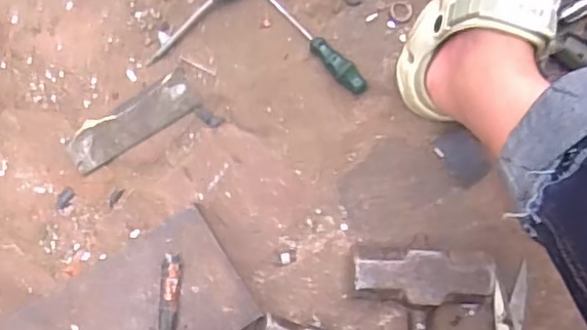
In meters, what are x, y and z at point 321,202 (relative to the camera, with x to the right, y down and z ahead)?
(0.027, 0.037, 0.620)

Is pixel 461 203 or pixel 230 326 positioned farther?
pixel 461 203

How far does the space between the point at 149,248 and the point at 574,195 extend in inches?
13.38

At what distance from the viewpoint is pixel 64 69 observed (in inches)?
23.71

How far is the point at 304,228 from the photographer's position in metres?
0.62

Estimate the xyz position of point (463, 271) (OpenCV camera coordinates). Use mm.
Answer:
(151, 95, 565)

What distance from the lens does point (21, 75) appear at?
601 millimetres

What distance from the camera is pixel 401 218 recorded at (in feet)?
2.01

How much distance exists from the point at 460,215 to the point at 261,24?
0.27 metres

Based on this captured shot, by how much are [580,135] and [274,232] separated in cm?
30.9

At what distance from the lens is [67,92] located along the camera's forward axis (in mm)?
602

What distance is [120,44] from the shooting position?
0.61m

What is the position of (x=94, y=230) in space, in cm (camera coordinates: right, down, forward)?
(-19.2, 6.3, 60.5)

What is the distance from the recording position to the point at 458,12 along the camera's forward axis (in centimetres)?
49.8

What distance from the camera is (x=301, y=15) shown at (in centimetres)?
61.5

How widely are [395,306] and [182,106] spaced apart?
11.03 inches

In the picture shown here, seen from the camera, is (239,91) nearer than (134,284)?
No

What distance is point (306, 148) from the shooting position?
620mm

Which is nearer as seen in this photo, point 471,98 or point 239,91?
point 471,98

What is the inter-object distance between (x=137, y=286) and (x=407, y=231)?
258 mm

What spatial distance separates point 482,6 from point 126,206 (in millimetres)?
359
